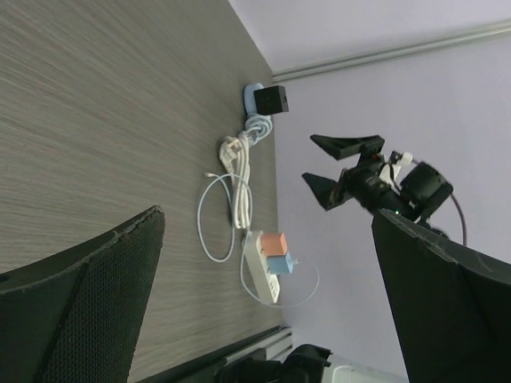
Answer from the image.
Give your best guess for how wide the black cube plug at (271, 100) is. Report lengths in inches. 2.8 inches
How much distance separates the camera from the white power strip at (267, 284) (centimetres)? 70.6 centimetres
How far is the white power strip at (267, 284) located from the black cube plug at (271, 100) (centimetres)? 39.2 centimetres
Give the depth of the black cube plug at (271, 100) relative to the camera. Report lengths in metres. 0.774 metres
